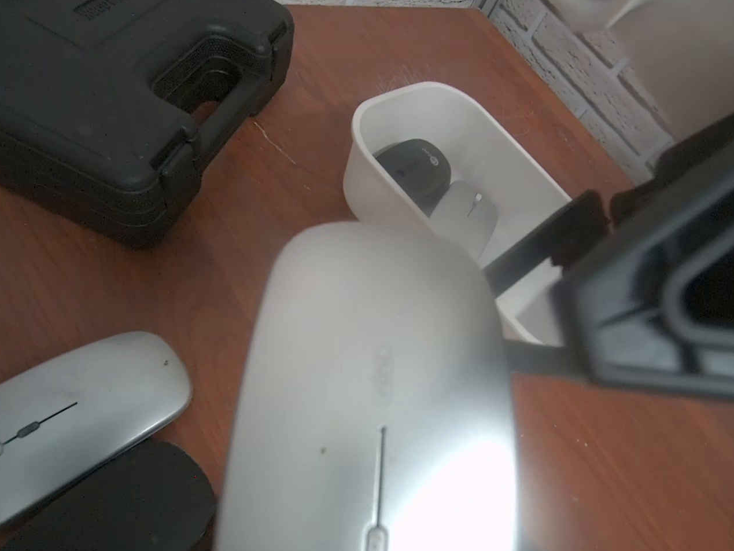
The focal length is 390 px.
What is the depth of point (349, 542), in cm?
6.0
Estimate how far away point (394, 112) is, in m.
0.350
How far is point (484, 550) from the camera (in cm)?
6.4
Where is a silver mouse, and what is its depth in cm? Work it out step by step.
Pixel: (77, 408)
Endpoints: (20, 374), (80, 476)
Size in the image = sqrt((80 - 20)^2 + (476 - 374)^2) = 118 px
Real size ≈ 5.5 cm
Distance from the camera = focal length * real size / size in the image = 390 * 5.5 / 118 = 18.2 cm
